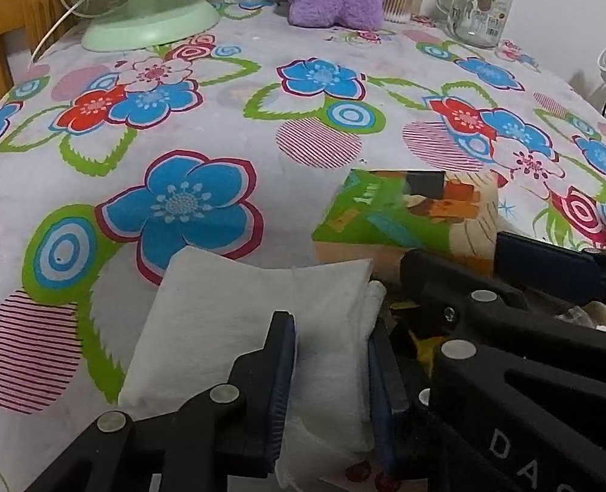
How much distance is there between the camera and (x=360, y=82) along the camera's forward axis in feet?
0.95

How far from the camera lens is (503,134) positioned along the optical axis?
264 millimetres

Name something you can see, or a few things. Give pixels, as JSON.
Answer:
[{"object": "white folded cloth", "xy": [261, 327]}]

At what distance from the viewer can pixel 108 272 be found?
153mm

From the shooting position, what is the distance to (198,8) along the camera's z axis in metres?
0.36

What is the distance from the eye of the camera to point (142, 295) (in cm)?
14.8

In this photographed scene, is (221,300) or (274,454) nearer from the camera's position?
(274,454)

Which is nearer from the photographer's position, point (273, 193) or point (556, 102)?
point (273, 193)

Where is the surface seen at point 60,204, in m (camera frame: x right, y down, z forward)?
(-0.137, -0.021, 0.176)

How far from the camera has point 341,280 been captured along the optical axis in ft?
0.42

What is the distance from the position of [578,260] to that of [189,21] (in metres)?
0.42

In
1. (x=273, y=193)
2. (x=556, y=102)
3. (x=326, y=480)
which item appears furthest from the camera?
(x=556, y=102)

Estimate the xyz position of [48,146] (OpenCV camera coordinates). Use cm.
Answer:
(-17.9, -6.7, 20.9)

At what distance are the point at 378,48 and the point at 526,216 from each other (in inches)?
10.14

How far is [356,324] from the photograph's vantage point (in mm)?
110

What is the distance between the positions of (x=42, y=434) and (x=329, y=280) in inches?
5.05

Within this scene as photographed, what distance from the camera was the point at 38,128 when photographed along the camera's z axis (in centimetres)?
22.4

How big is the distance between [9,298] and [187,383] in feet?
0.36
